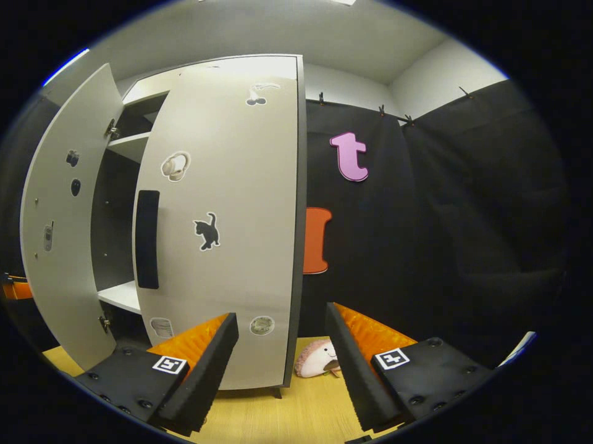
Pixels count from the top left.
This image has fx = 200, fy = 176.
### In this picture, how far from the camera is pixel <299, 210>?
Approximately 33.5 cm.

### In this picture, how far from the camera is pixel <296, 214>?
Approximately 33.2 cm.

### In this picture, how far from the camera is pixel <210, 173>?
Approximately 30.5 cm.

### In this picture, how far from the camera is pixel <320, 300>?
Approximately 80.0 cm.

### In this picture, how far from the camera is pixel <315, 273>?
Approximately 80.0 cm.

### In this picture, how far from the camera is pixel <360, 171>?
Approximately 90.2 cm.

